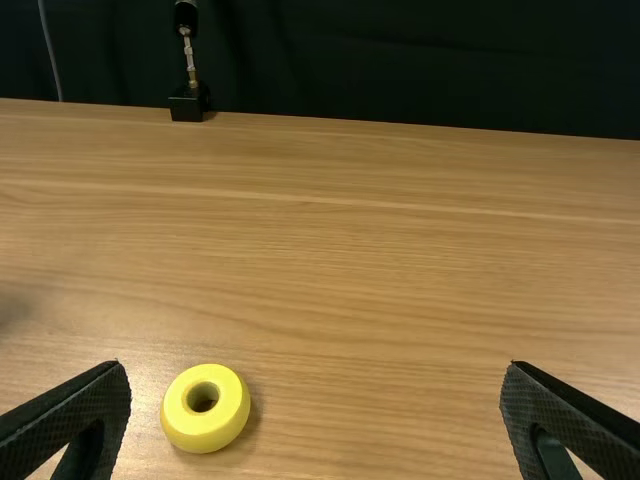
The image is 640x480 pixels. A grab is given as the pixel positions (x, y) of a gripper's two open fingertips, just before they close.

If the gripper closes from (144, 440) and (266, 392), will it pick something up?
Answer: Yes

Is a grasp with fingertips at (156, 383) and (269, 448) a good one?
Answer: Yes

